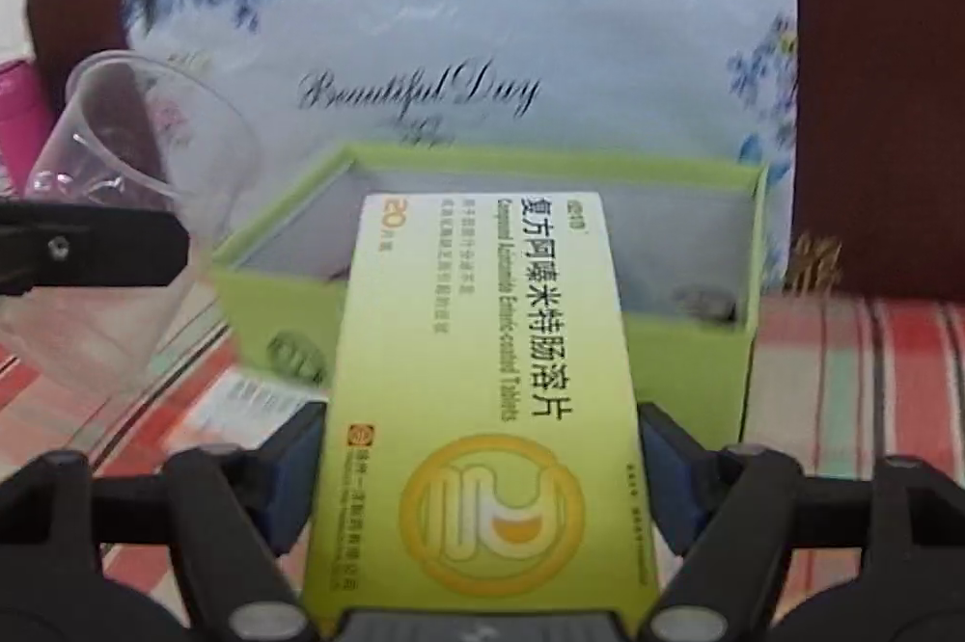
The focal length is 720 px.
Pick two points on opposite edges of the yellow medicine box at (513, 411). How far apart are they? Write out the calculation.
Real size: about 5.8 cm
Edge pixels: (328, 411), (635, 411)
Size in the image = 635 - 328 = 307 px
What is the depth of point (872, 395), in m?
0.331
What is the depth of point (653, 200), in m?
0.416
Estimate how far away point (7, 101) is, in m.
0.520
